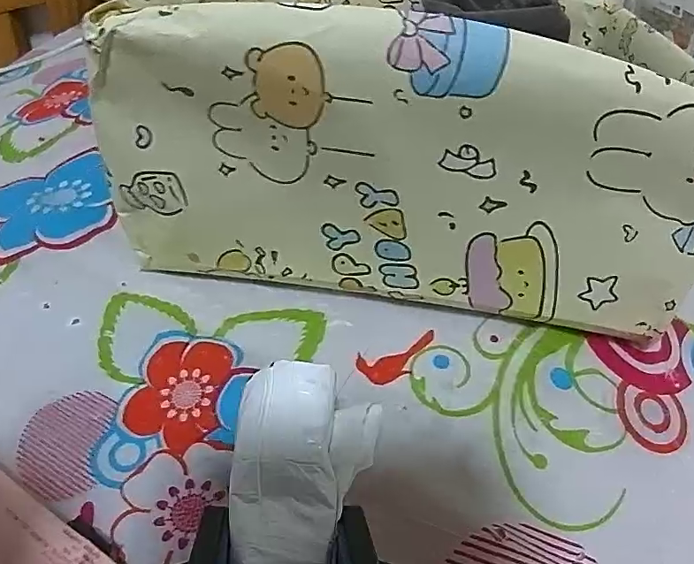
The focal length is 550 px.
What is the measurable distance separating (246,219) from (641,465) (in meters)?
0.146

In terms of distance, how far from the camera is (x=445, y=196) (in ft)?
0.495

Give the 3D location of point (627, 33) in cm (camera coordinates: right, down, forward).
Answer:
(12.8, -11.8, 20.7)

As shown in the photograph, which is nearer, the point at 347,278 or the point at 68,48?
the point at 347,278

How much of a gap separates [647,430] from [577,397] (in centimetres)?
2.8

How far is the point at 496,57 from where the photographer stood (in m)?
0.122

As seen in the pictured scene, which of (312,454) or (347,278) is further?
(347,278)

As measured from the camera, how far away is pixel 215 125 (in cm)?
14.3

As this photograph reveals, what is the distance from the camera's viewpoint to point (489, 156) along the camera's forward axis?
0.460 ft

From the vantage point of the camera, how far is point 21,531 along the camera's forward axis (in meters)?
0.108

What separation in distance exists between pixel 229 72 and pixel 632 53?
0.175 meters

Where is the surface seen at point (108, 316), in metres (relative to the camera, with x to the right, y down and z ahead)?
(-0.083, 0.010, 0.177)

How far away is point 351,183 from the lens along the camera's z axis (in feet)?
0.499

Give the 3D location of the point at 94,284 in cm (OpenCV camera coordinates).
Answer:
(-9.4, -0.2, 18.9)

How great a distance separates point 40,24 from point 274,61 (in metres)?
0.680

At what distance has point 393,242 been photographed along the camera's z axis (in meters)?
0.165

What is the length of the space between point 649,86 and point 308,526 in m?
0.136

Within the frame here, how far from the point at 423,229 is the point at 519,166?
0.035 metres

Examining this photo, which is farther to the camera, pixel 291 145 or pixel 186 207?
pixel 186 207

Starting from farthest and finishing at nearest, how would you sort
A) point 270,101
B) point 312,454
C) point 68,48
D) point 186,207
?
1. point 68,48
2. point 186,207
3. point 270,101
4. point 312,454

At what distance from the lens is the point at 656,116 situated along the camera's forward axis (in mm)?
123

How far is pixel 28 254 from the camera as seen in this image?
20.2cm

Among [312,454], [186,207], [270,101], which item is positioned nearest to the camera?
[312,454]
